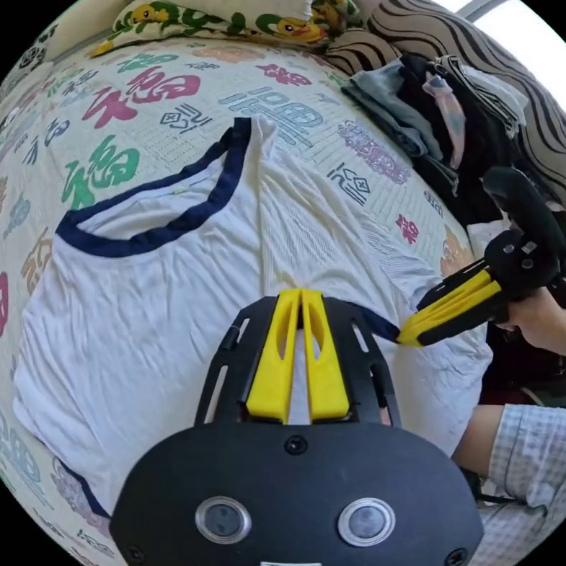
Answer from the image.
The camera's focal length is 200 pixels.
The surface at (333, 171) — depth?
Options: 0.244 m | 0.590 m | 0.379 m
0.244 m

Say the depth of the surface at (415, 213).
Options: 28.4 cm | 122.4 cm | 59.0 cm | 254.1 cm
28.4 cm

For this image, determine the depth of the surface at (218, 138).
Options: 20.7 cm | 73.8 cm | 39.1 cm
20.7 cm

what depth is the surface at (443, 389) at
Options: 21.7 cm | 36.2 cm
21.7 cm

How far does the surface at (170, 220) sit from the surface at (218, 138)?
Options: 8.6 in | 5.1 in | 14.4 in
5.1 in

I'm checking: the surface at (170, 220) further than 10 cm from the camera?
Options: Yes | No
Yes

